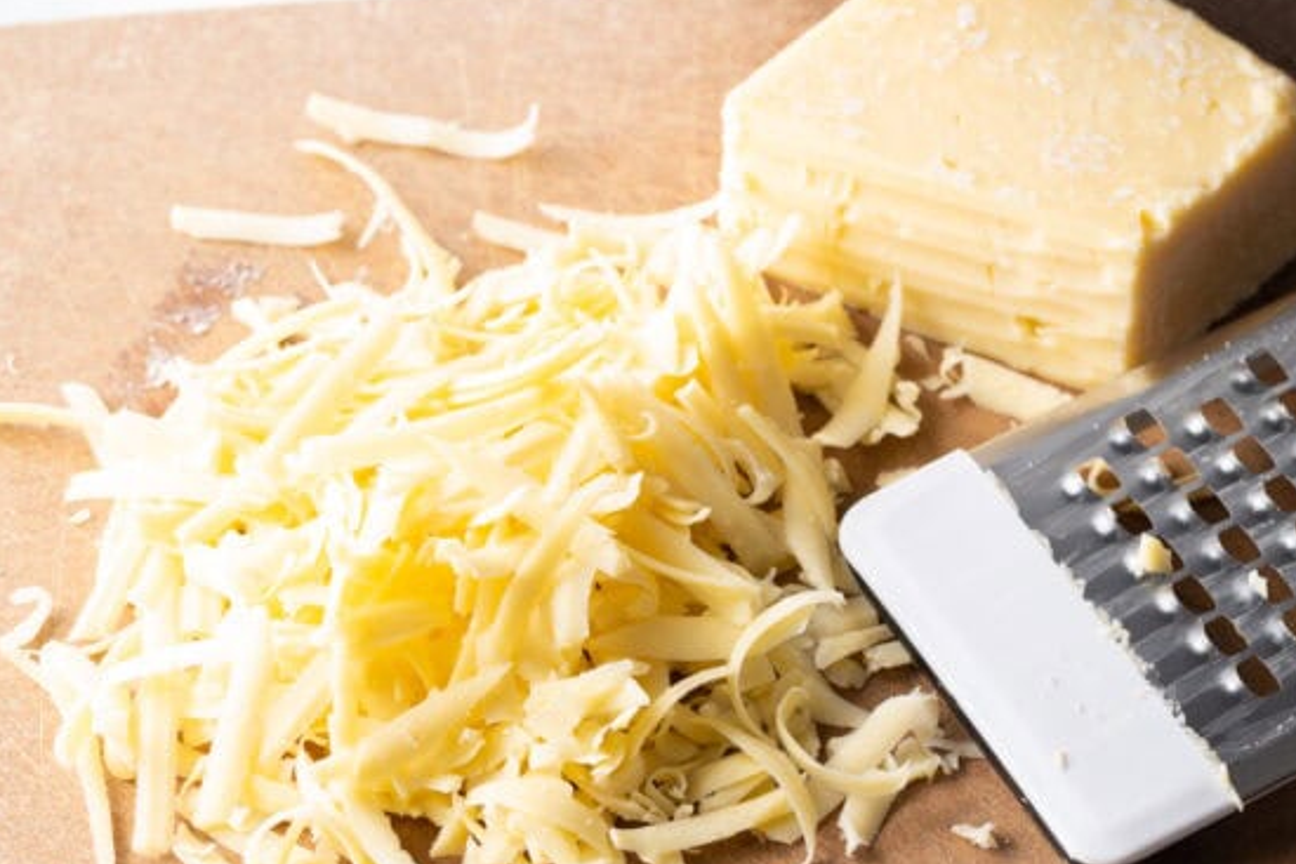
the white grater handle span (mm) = 69
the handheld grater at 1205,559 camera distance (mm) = 643
